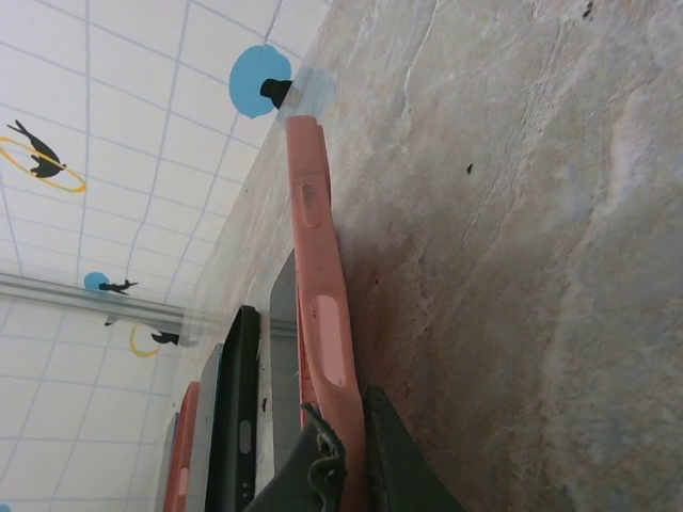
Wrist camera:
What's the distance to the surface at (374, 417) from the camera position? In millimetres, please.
~76mm.
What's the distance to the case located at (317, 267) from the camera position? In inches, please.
~3.8in.
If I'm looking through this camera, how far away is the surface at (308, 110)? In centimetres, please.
~33.0cm.
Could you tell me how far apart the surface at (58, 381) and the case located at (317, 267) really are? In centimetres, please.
~80.9cm.
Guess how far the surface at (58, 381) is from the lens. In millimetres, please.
~709mm.
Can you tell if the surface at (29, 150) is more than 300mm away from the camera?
Yes.
